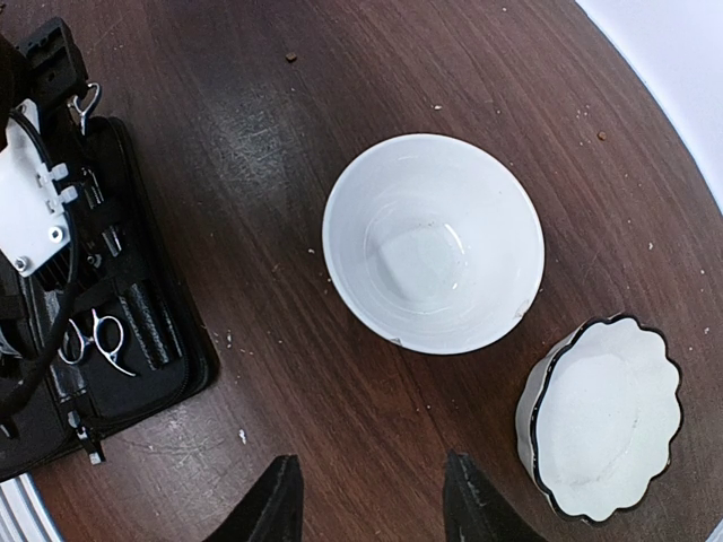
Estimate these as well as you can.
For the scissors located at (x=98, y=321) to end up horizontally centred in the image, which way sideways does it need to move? Right.
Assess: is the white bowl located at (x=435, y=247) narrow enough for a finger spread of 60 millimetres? No.
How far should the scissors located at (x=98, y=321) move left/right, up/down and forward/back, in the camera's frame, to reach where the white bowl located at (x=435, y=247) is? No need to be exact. 215 millimetres to the right; 47 millimetres up; 39 millimetres forward.
